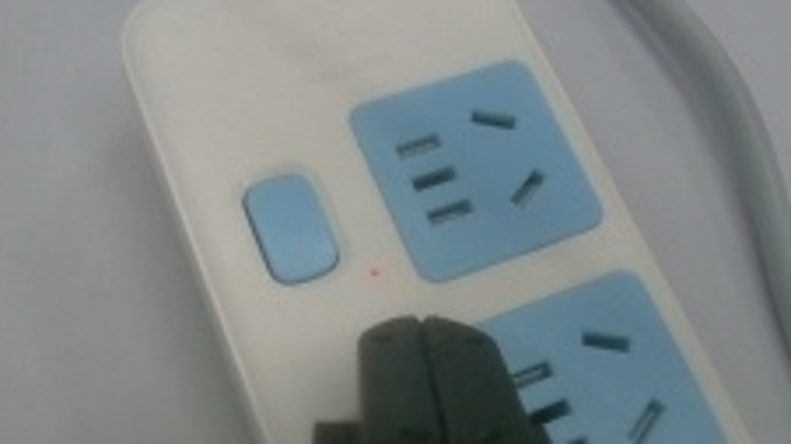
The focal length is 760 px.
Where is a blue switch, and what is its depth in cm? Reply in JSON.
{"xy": [288, 228], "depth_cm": 12.0}
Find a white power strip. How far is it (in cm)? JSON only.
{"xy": [313, 106], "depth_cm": 12.7}
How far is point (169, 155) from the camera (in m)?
0.122
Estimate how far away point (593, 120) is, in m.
0.167
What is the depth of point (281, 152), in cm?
12.4
